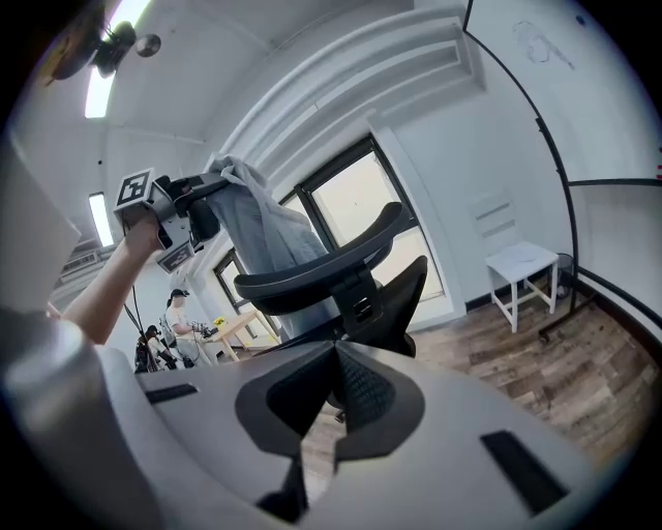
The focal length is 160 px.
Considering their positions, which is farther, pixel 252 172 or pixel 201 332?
pixel 201 332

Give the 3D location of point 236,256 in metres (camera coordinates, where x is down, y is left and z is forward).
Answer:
(-0.139, 1.616, 2.354)

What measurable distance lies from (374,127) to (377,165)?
1.222ft

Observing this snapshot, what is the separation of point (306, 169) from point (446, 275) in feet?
5.03

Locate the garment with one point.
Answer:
(263,224)

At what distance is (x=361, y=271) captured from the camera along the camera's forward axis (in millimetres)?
206

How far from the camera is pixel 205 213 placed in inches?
8.55

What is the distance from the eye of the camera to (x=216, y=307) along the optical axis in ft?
8.63

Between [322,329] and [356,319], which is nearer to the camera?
[356,319]

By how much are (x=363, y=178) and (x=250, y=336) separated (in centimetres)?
342.9

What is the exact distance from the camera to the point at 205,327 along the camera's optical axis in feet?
5.77

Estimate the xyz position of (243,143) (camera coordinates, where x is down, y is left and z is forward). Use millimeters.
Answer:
(-893, 662, 884)

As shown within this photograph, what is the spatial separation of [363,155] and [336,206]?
0.56 metres

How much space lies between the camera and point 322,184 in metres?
1.51

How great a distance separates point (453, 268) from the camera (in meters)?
1.02

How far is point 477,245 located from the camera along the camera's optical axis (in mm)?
912

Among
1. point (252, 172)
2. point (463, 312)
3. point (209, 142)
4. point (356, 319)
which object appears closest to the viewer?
point (356, 319)

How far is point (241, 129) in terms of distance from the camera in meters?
0.76
